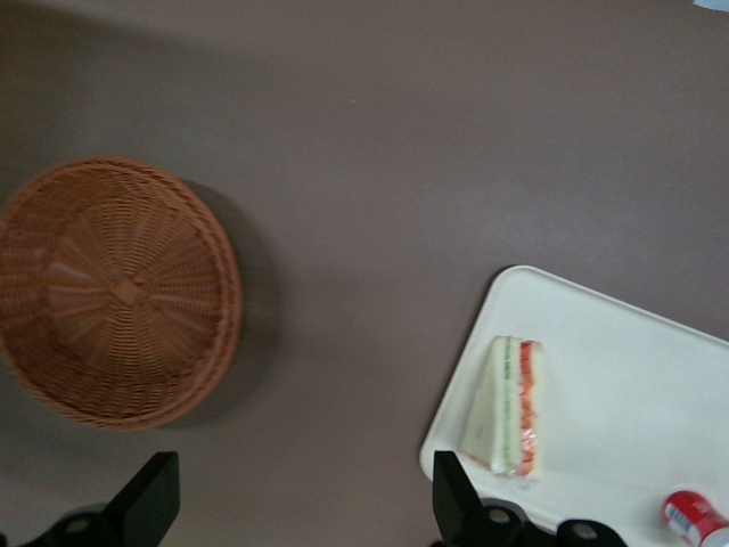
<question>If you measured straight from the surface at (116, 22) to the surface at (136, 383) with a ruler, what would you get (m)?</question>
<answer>0.41 meters</answer>
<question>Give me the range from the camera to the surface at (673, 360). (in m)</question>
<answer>0.47 meters</answer>
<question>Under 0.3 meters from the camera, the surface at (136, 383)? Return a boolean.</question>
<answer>False</answer>
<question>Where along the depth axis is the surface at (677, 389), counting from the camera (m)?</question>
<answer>0.47 meters</answer>
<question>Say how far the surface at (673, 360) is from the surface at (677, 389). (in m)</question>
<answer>0.03 meters</answer>
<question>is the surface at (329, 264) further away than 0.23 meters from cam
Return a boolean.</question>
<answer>True</answer>
